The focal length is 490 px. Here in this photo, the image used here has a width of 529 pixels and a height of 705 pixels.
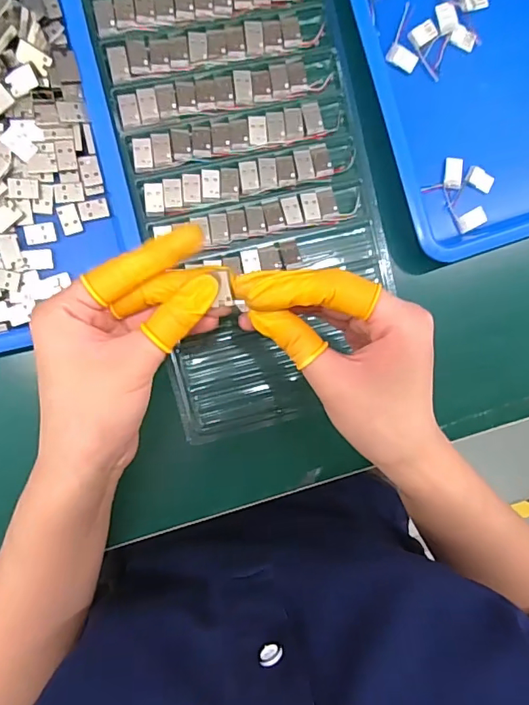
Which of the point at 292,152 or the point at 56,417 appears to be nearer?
the point at 56,417

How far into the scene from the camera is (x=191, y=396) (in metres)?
0.33

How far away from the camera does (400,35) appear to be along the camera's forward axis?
0.35 m

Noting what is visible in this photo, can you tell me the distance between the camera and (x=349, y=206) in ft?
1.12

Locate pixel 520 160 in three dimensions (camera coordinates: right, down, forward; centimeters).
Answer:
(18.5, -13.8, 36.3)

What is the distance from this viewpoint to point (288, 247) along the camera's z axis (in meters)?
0.34

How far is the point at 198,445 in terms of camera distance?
0.33 metres

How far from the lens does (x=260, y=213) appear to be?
334 millimetres

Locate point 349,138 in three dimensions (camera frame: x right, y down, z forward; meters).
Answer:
(0.058, -0.143, 0.341)

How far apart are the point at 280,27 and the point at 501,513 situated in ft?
1.11

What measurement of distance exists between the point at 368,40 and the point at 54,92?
0.645 feet

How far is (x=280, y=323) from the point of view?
0.25 metres

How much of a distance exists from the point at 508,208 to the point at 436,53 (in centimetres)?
11.6

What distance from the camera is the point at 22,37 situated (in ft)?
0.97

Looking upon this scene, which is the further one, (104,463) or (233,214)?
(233,214)

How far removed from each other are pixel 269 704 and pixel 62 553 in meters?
0.13

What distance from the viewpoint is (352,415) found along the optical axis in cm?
24.5

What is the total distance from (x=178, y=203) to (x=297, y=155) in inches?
3.38

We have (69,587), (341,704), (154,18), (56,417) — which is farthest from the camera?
(154,18)

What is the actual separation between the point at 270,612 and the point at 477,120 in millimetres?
349

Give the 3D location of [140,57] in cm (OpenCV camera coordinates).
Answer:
(-7.8, -18.4, 32.3)

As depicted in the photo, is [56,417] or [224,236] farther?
[224,236]

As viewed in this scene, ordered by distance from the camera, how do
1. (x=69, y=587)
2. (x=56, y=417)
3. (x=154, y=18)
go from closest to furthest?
1. (x=56, y=417)
2. (x=69, y=587)
3. (x=154, y=18)
